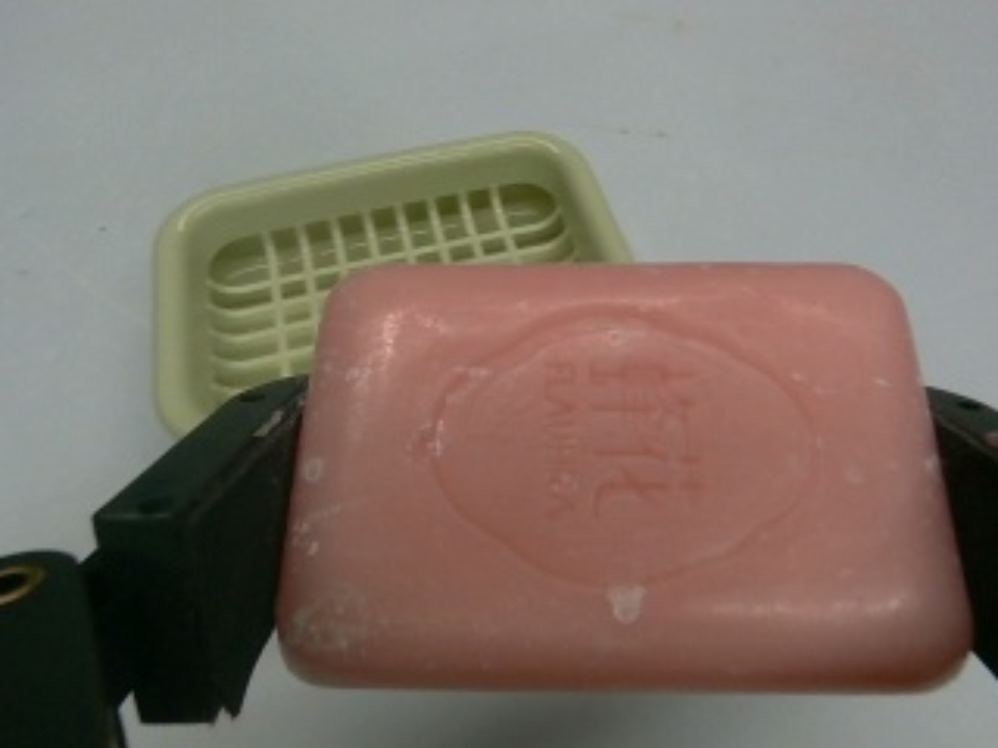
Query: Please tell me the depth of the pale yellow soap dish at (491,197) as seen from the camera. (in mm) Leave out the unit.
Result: 207
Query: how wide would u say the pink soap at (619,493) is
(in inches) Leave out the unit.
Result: 1.9
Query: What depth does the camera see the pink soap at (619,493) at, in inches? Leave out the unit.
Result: 2.9
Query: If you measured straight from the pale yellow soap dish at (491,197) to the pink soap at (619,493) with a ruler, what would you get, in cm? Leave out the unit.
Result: 15.0
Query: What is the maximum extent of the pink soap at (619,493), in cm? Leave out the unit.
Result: 7.3
